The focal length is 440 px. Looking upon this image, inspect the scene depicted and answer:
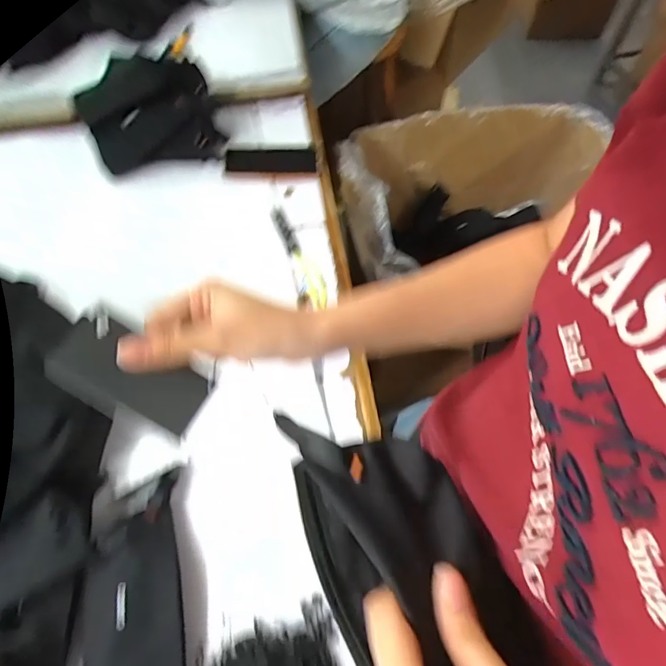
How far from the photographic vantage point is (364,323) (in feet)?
1.050

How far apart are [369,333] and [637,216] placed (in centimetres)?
18.3

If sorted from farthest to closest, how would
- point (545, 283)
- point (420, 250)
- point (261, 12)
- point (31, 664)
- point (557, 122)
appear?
1. point (420, 250)
2. point (557, 122)
3. point (261, 12)
4. point (31, 664)
5. point (545, 283)

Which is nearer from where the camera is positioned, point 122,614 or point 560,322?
point 560,322

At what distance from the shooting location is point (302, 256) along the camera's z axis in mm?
671

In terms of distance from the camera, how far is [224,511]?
50.3cm

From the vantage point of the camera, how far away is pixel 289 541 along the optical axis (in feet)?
1.572

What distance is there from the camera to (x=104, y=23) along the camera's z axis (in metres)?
0.919

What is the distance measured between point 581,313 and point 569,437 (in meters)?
0.053

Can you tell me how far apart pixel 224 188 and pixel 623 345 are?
0.733 metres

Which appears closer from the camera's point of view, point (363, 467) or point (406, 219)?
point (363, 467)

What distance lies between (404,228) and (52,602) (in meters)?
1.195

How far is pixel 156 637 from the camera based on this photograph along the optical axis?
42.6cm

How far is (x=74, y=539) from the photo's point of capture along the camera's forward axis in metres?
0.440

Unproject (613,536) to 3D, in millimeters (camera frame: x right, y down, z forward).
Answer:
(99, 72, 155)

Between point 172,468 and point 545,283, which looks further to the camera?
point 172,468

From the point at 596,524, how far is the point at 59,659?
0.498 metres

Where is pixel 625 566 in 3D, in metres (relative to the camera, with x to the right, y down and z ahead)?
(0.099, 0.079, 0.148)

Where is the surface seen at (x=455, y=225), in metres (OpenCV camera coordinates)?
(0.386, -0.337, 1.374)

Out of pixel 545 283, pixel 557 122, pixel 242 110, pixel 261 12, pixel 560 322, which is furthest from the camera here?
pixel 557 122

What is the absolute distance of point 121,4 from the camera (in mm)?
918

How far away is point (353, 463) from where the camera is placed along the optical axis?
0.794ft

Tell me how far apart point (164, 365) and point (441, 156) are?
3.598 ft
